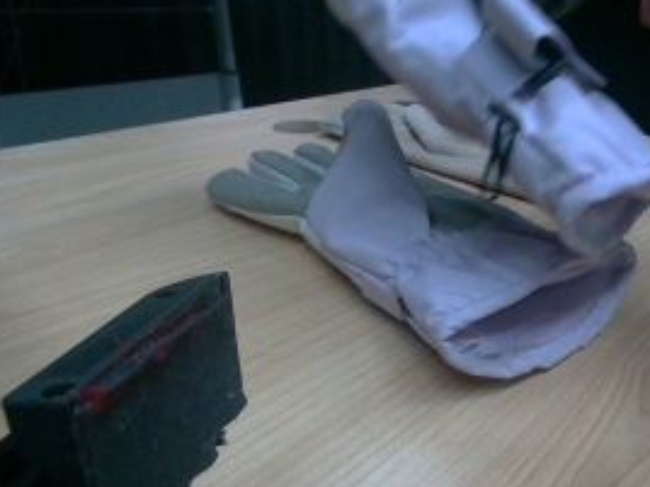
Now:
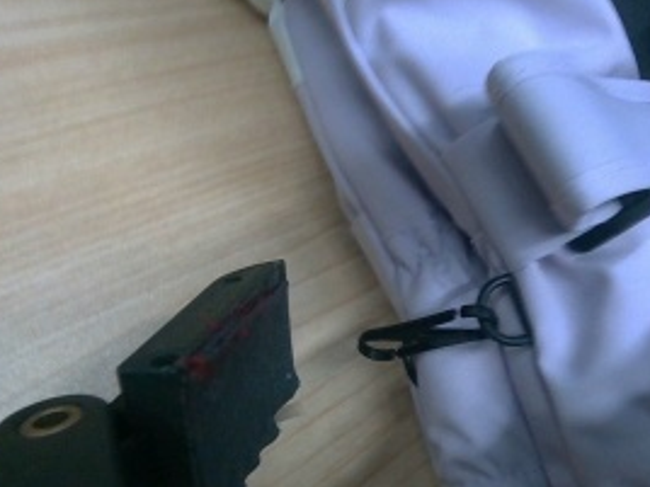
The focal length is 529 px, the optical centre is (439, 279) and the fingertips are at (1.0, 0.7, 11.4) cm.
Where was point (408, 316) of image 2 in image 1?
[406, 293]
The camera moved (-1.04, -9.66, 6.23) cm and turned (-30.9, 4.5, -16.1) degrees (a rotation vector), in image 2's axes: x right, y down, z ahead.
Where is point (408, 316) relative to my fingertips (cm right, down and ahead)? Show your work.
Same point in image 1: (406, 293)
Lens distortion: small
Without the rotation = (406, 293) rotated by (30.9, -4.5, 16.1) degrees = (397, -35)
Parallax in y = -35 - 316 = -351 px
Pixels from centre = -35 - 279 = -314 px
Depth = (focal length × move down - pixels from centre × move ahead) / parallax = (529 × (-9.66) - (-314) × 6.23) / (-351) = (-5110.14 - (-1956.22)) / (-351) = -3153.92 / (-351) = 9.0 cm
Right of the camera = (x - centre x) × depth / focal length = (408 - 439) × 9.0 / 529 = -0.5 cm
Down from the camera = (y - centre y) × depth / focal length = (316 - 279) × 9.0 / 529 = 0.6 cm
Offset = (right, down, depth) - fingertips = (-0.5, 0.6, 9.0) - (1.0, 0.7, 11.4) = (-1.5, -0.1, -2.4) cm
Between the fingers? yes
